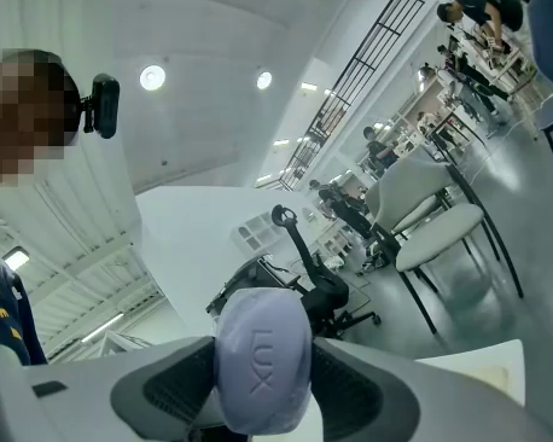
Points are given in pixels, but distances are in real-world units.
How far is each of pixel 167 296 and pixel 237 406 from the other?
2.068 meters

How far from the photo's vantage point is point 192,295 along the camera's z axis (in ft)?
5.785

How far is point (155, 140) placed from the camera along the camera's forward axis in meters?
4.094

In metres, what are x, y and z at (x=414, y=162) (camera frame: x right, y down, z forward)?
(0.735, -0.334, 0.852)

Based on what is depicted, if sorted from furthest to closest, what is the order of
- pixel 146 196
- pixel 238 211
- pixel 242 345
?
pixel 238 211
pixel 146 196
pixel 242 345

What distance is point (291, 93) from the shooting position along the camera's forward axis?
5474 millimetres

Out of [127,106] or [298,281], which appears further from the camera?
[127,106]

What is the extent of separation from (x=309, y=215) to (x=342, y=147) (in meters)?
2.378

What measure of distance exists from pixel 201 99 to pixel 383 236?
5203 millimetres

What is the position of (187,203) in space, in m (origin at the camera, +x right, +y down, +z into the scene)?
(-1.619, -0.355, 3.154)

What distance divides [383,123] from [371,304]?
223.92 inches

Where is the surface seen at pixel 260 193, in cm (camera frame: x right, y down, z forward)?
(-37.5, -63.5, 423.8)

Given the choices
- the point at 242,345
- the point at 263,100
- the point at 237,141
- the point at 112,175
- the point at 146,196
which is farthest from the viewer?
the point at 237,141

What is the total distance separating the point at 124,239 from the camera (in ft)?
6.793

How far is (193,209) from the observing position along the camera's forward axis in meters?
3.120

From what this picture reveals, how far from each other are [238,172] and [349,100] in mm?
4366

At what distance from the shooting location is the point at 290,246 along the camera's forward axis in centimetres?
349.3

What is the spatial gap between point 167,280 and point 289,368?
213.4cm

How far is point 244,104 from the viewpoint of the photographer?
16.560 feet

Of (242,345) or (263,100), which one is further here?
(263,100)

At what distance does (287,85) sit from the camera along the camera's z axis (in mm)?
5175

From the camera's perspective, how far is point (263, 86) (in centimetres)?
483.6

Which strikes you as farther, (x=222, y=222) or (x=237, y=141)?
(x=237, y=141)
